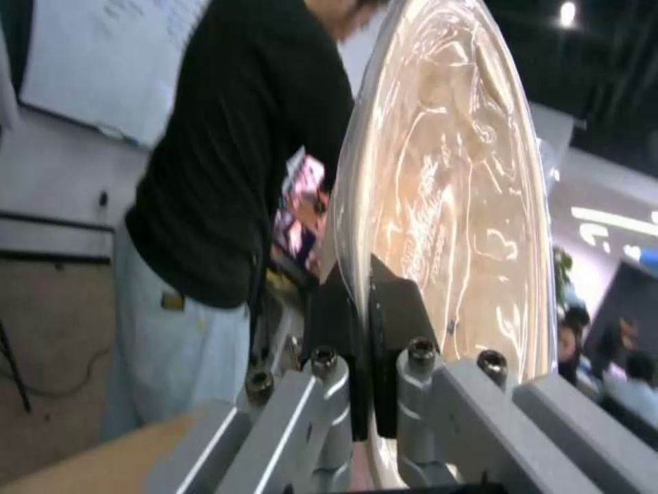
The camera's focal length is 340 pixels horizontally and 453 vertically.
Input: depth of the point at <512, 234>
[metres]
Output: Approximately 0.193 m.
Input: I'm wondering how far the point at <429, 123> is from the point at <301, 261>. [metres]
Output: Approximately 1.275 m.
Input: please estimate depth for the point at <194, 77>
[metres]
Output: Approximately 0.585 m.
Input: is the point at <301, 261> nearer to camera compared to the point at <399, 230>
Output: No.
